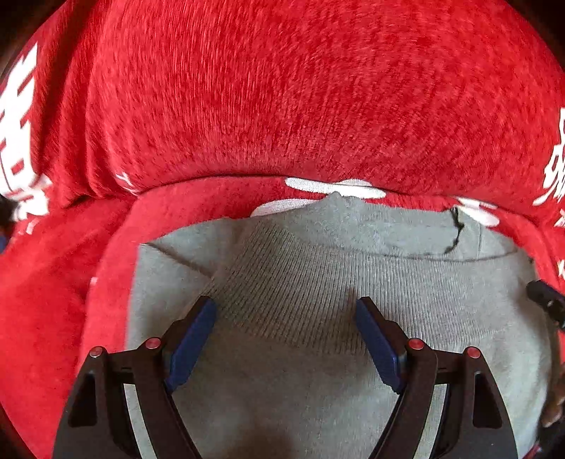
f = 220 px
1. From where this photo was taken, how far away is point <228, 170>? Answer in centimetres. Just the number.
18.5
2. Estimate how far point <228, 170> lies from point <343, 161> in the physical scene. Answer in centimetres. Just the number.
10.0
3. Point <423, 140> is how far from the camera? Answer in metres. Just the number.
0.125
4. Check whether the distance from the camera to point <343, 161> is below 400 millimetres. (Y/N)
Y
